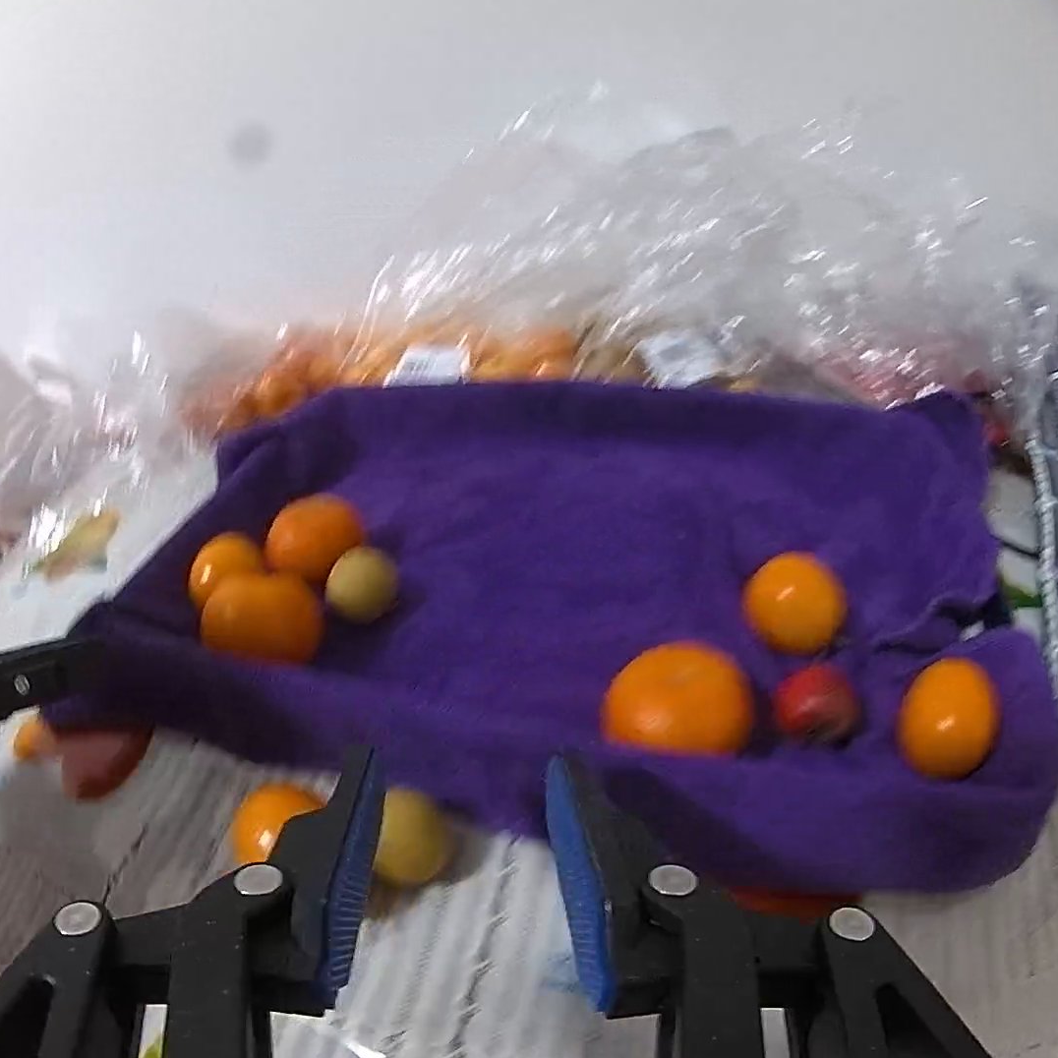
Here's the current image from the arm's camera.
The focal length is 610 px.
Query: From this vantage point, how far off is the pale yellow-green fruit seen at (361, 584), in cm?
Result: approx. 22.0 cm
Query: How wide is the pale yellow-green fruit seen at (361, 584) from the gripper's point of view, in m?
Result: approx. 0.027 m
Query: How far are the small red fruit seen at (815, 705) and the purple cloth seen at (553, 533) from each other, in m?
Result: approx. 0.137 m
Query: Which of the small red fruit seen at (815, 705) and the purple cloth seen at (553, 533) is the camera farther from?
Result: the purple cloth
